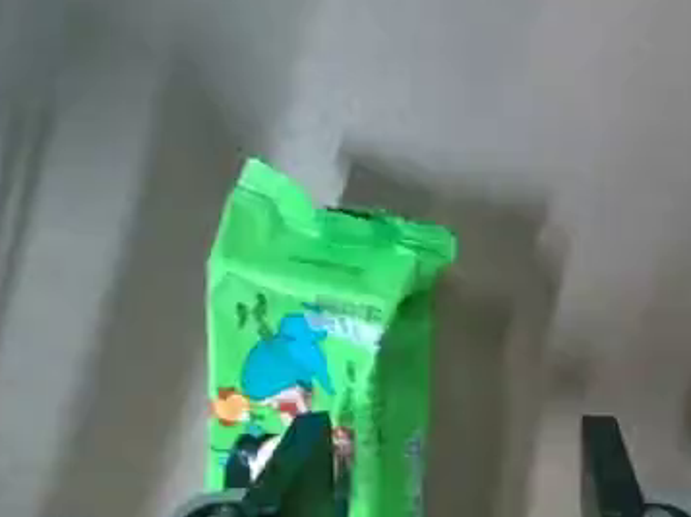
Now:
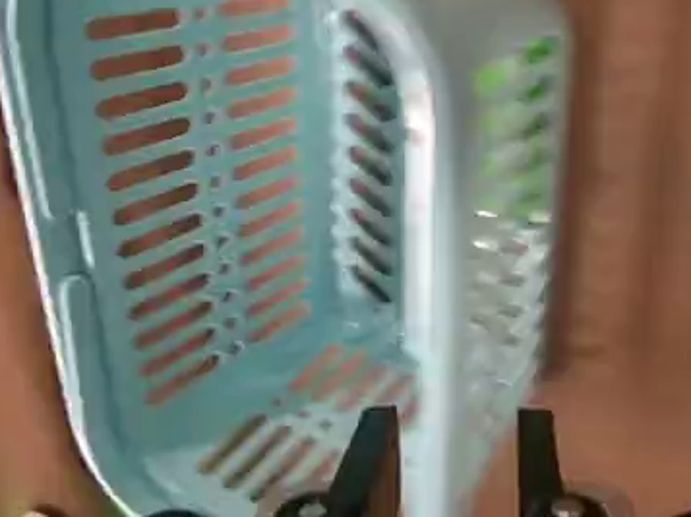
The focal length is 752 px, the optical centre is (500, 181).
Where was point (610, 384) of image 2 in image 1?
out of view
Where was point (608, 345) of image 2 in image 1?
out of view
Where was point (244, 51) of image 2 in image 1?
out of view
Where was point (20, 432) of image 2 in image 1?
out of view
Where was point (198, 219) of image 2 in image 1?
out of view
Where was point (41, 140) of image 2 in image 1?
out of view
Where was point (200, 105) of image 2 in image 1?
out of view
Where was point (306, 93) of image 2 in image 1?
out of view
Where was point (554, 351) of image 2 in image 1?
out of view
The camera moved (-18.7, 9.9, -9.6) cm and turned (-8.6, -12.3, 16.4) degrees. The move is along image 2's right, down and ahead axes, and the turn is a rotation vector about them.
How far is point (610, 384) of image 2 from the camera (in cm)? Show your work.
Same point in image 1: out of view, so can't triangulate
Depth by eye ≈ 45.1 cm
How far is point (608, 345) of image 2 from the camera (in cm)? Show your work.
Same point in image 1: out of view, so can't triangulate
Depth by eye ≈ 44.3 cm
